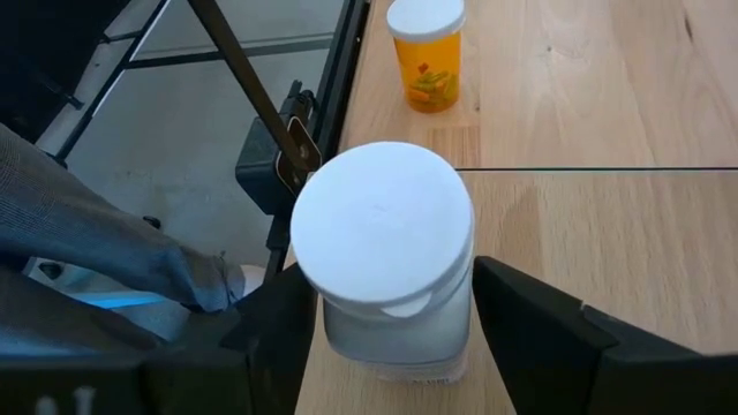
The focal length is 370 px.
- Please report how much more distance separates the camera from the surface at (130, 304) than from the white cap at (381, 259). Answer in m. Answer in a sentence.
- The surface at (130, 304) sits deeper in the scene than the white cap at (381, 259), by 1.042 m.
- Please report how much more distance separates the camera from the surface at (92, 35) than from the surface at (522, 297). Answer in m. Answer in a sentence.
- The surface at (92, 35) sits deeper in the scene than the surface at (522, 297), by 2.198 m.
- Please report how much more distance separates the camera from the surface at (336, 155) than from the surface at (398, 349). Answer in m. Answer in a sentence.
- The surface at (336, 155) sits deeper in the scene than the surface at (398, 349), by 0.187 m.
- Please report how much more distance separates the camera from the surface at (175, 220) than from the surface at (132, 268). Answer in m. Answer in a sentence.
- The surface at (175, 220) sits deeper in the scene than the surface at (132, 268), by 0.629 m.
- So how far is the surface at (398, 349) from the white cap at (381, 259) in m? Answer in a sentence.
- The estimated distance from the white cap at (381, 259) to the surface at (398, 349) is 0.027 m.
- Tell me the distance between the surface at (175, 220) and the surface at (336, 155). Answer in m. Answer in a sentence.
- From the surface at (175, 220) to the surface at (336, 155) it is 1.315 m.
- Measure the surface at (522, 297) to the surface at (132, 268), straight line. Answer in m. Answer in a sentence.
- The distance separating the surface at (522, 297) and the surface at (132, 268) is roughly 0.858 m.
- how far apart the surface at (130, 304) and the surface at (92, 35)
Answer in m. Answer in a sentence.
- The surface at (130, 304) and the surface at (92, 35) are 2.047 m apart.
